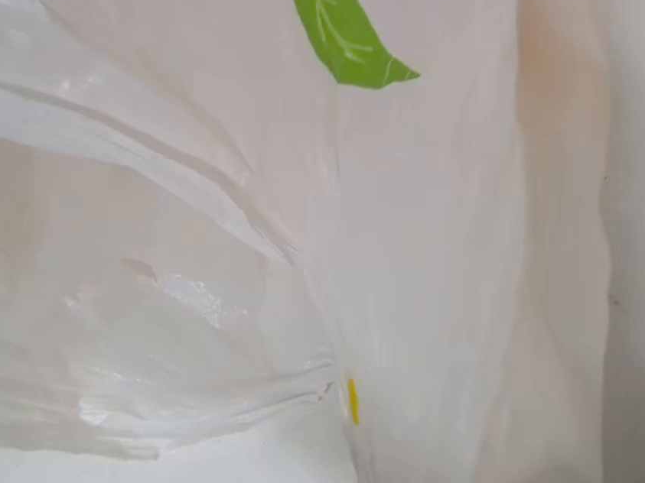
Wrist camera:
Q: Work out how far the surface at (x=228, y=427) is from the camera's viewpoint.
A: 23.0cm
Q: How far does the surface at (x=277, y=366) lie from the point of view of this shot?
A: 24.0cm
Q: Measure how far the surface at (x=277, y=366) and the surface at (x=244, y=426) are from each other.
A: 3.0cm
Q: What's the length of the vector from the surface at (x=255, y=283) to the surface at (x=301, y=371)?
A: 4.9cm
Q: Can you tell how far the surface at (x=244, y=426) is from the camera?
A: 22.9cm
